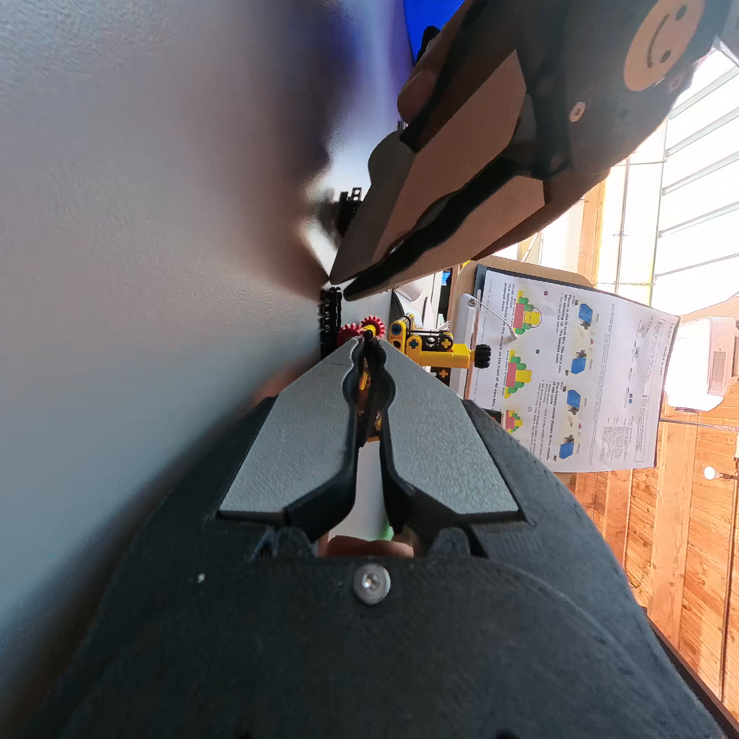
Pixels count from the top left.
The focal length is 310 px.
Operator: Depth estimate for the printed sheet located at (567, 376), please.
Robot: roughly 0.476 m
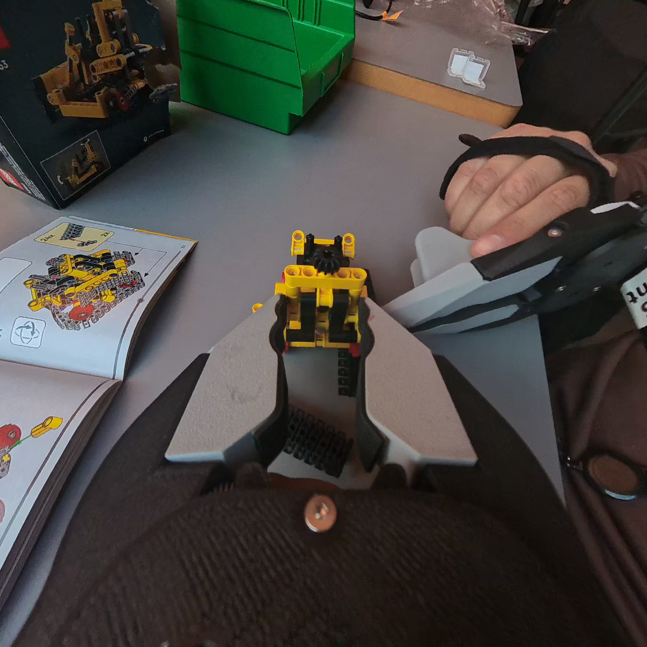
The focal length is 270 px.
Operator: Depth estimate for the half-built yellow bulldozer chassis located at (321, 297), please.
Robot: roughly 0.136 m
